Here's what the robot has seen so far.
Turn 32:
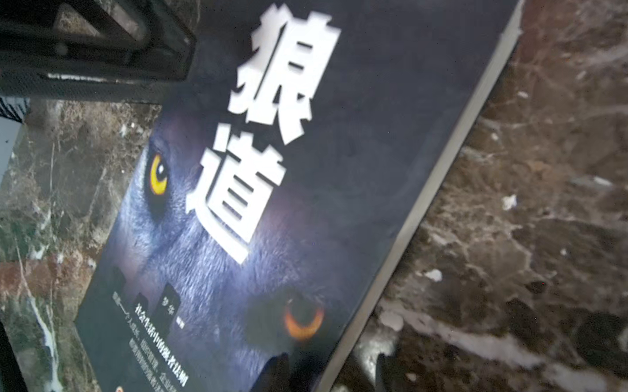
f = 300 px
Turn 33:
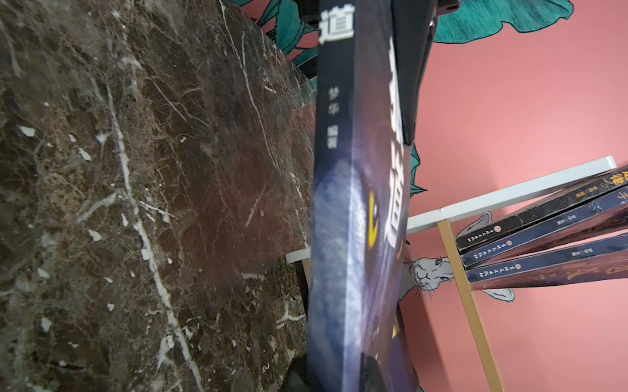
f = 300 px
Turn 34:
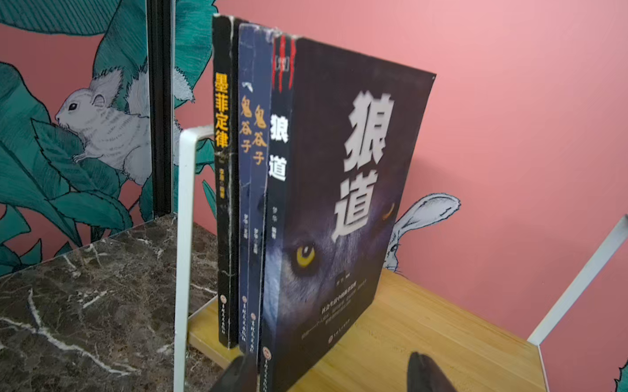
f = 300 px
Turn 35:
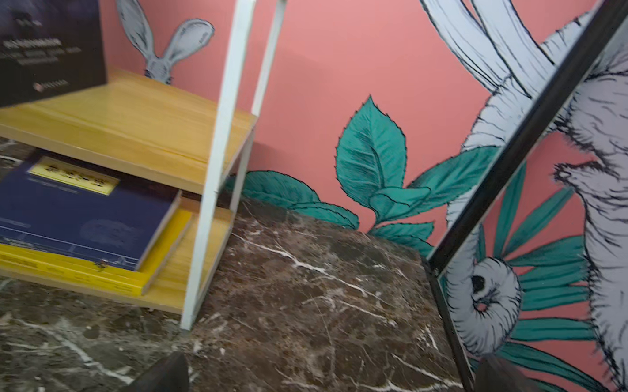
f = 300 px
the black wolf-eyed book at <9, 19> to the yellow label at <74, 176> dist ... 19.5 cm
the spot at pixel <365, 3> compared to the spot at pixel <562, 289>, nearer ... the spot at pixel <562, 289>
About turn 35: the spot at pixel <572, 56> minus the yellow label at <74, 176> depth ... 6.5 cm
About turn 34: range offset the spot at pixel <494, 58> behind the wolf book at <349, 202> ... 16.7 cm
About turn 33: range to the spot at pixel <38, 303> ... 16.9 cm
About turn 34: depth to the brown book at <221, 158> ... 17.9 cm
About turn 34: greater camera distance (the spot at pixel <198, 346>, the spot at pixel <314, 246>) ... the spot at pixel <198, 346>
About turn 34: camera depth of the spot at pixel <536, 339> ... 30.0 cm
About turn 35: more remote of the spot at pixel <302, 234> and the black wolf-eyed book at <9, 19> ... the spot at pixel <302, 234>
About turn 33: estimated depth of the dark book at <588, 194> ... 26.8 cm
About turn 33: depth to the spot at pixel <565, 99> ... 55.3 cm
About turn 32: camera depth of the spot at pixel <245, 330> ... 11.3 cm
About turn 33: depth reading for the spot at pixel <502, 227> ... 29.6 cm
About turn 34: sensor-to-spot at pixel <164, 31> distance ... 60.7 cm
